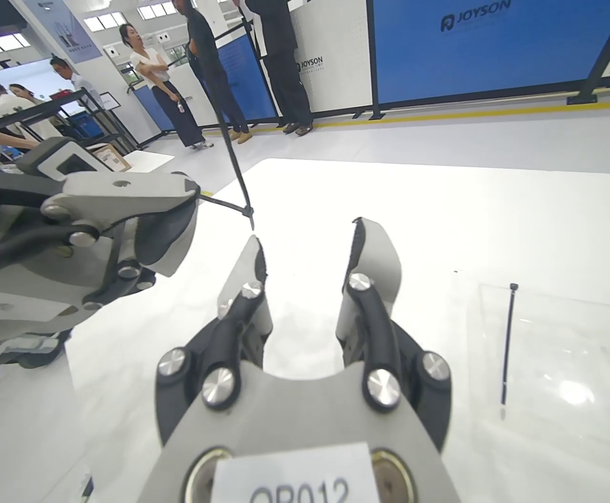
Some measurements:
depth of the spot at [99, 420]:
23 centimeters
the spot at [315, 266] depth:
31 centimeters
the spot at [82, 376] depth:
28 centimeters
viewer distance to the spot at [93, 250]:
11 centimeters
depth at the spot at [209, 121]:
361 centimeters
the spot at [345, 84] depth (from camera):
220 centimeters
depth reading for the spot at [229, 246]:
39 centimeters
